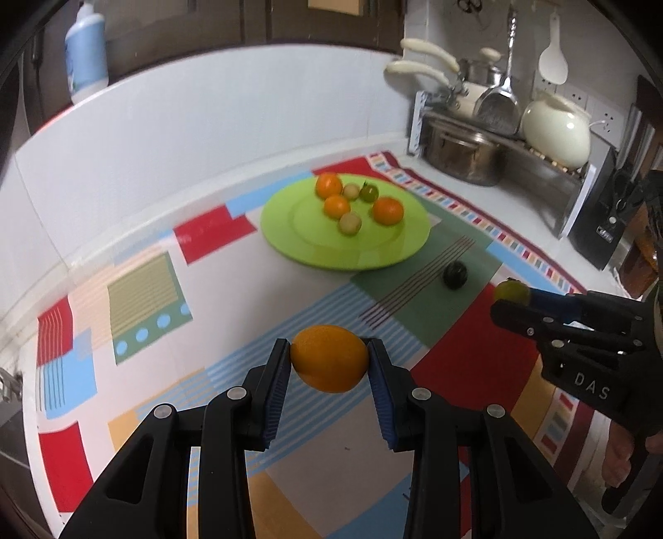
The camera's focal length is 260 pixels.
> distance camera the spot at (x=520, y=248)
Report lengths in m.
Somewhere near 0.31 m.
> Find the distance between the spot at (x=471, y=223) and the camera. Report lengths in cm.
Looks like 34 cm.
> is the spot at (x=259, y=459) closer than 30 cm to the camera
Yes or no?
Yes.
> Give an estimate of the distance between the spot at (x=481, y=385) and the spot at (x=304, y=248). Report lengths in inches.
Close to 9 in.
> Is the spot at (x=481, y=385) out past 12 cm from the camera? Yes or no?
Yes.
